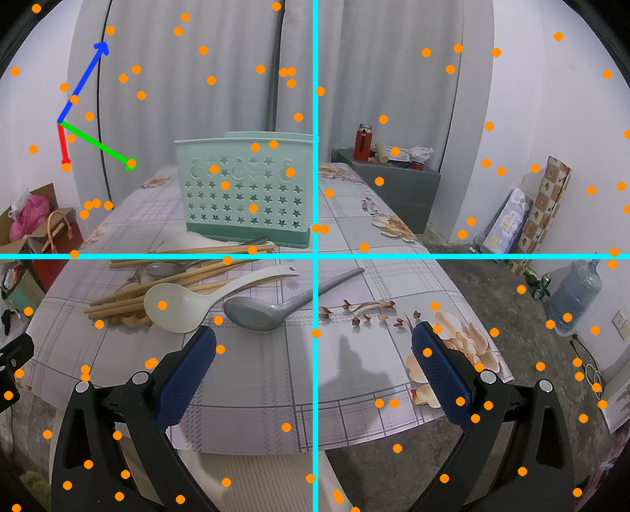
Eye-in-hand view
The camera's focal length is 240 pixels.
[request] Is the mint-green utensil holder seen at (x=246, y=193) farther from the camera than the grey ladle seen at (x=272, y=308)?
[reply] Yes
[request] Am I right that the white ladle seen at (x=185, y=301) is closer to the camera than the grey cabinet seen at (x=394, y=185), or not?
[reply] Yes
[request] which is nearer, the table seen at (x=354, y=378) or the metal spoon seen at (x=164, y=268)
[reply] The table
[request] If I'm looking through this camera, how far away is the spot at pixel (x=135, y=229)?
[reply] 332 mm
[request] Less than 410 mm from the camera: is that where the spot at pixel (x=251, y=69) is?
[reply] No
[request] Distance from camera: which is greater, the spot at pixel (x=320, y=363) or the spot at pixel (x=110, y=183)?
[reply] The spot at pixel (x=110, y=183)
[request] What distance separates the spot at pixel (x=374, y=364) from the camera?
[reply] 191 mm
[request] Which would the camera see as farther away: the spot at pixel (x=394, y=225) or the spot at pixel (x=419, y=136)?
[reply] The spot at pixel (x=419, y=136)
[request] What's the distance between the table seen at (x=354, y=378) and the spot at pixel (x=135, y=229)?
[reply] 400 mm
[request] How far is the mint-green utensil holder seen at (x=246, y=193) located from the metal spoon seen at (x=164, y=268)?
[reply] 140 mm
